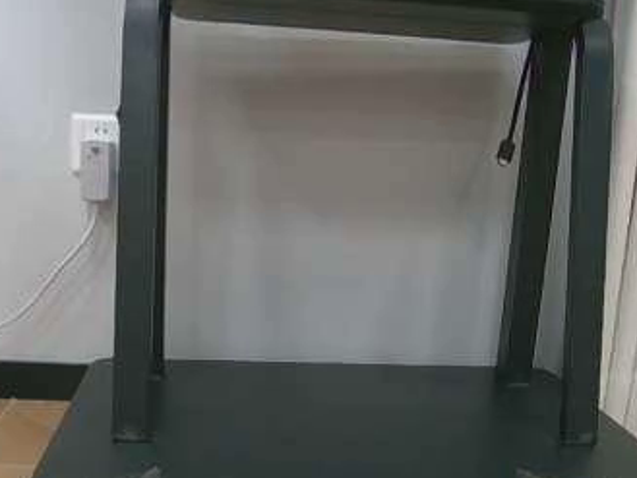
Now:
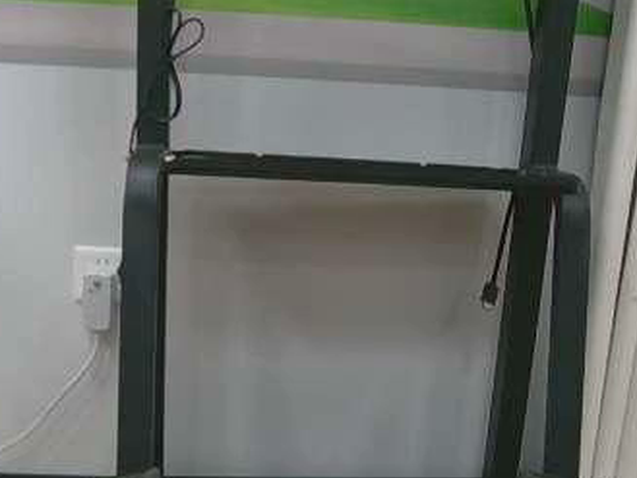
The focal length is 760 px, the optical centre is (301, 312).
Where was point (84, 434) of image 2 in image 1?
[81, 314]
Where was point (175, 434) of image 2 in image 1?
[175, 312]
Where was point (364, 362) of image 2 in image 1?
[374, 241]
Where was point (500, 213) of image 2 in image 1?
[516, 74]
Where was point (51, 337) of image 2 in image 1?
[47, 212]
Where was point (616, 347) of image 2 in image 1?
out of view
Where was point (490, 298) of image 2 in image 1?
[506, 155]
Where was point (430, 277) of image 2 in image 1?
[442, 150]
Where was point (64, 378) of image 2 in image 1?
[61, 256]
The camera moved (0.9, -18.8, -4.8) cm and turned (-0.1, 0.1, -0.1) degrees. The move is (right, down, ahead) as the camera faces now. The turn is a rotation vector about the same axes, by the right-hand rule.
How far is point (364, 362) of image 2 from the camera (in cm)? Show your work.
Same point in image 1: (374, 241)
Lens distortion: small
Without the rotation = (374, 241) rotated by (0.1, -0.1, 0.1) degrees = (373, 240)
Shift in y = 240 − 362 = -122 px
Pixels from centre = 240 − 312 = -72 px
Depth = (focal length × move down − pixels from centre × move ahead) / shift = (760 × (-18.8) − (-72) × (-4.8)) / (-122) = (-14288 − 345.6) / (-122) = -14633.6 / (-122) = 119.9 cm
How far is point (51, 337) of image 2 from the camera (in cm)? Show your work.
Same point in image 1: (47, 212)
Lens distortion: small
Without the rotation = (47, 212) rotated by (0.1, -0.1, 0.1) degrees = (46, 210)
Shift in y = 210 − 337 = -127 px
Pixels from centre = 210 − 312 = -102 px
Depth = (focal length × move down − pixels from centre × move ahead) / shift = (760 × (-18.8) − (-102) × (-4.8)) / (-127) = (-14288 − 489.6) / (-127) = -14777.6 / (-127) = 116.4 cm
